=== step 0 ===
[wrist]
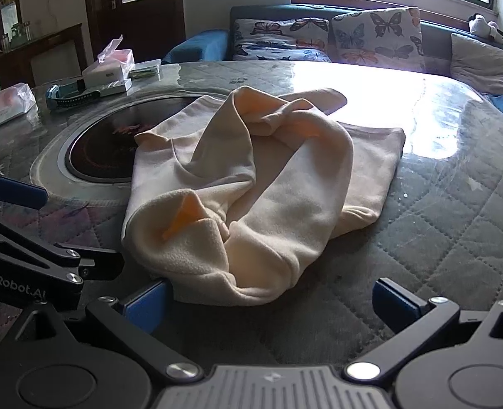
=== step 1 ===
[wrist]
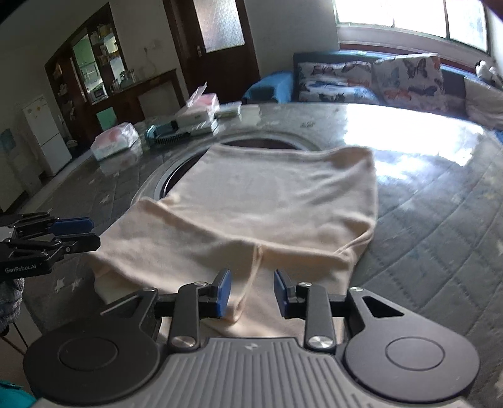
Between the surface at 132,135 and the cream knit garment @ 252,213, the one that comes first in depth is the cream knit garment @ 252,213.
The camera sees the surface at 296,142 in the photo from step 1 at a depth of 39.3 centimeters.
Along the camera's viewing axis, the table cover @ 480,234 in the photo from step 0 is 20.7 centimeters out.
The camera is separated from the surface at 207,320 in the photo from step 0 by 17.3 centimeters.
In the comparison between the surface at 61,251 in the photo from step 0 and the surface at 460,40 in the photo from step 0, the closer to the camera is the surface at 61,251 in the photo from step 0.
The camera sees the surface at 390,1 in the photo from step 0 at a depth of 205.7 centimeters.
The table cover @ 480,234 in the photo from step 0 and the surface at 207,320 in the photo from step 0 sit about 22.6 centimeters from each other.
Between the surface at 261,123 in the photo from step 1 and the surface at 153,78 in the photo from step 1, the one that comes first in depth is the surface at 261,123 in the photo from step 1.
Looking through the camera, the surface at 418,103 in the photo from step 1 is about 129.3 centimeters away.
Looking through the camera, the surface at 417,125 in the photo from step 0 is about 36.6 centimeters away.
